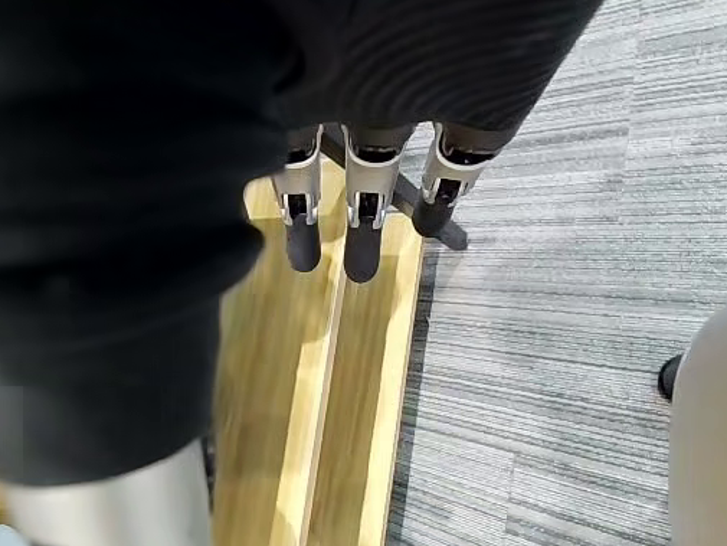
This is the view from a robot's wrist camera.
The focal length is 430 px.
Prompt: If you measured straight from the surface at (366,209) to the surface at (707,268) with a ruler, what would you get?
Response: approx 50.7 cm

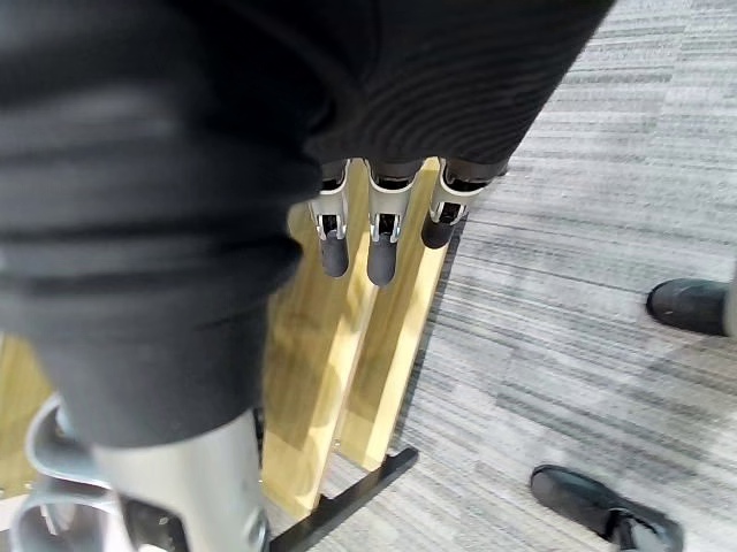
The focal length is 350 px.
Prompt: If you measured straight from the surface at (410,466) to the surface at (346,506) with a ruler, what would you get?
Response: approx 19.6 cm

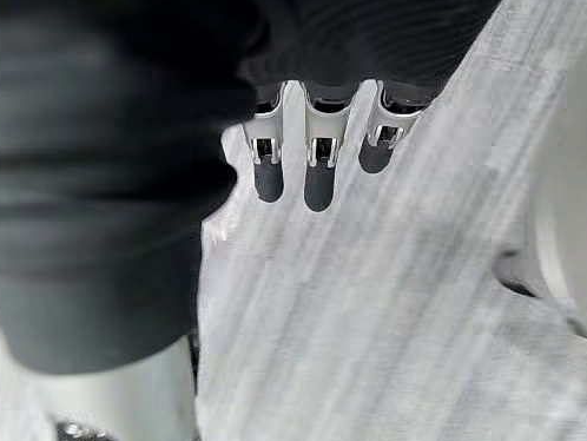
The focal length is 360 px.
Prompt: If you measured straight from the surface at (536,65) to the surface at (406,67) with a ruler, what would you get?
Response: approx 53.4 cm

